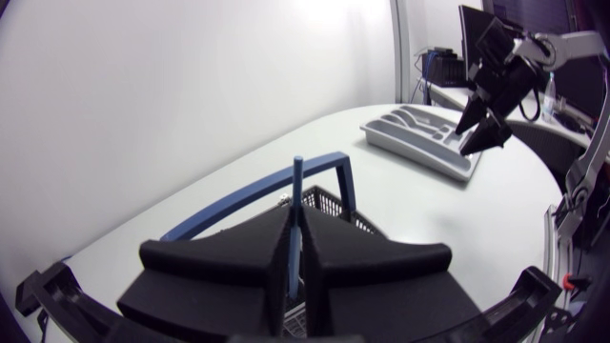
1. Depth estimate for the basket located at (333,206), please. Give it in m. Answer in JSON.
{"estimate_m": 0.314}
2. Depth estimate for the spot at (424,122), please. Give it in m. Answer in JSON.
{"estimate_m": 0.694}
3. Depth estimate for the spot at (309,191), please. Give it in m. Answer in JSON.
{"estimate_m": 0.326}
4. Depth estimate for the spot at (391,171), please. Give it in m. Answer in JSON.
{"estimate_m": 0.508}
